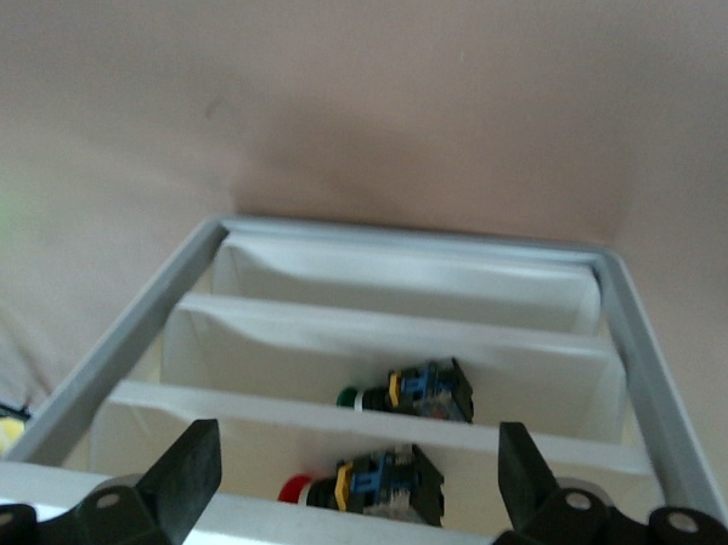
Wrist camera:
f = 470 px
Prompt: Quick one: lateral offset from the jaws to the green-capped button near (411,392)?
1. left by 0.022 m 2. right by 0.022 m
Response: 2. right by 0.022 m

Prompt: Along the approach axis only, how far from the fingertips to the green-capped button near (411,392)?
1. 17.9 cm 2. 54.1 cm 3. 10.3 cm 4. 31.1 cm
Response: 3. 10.3 cm

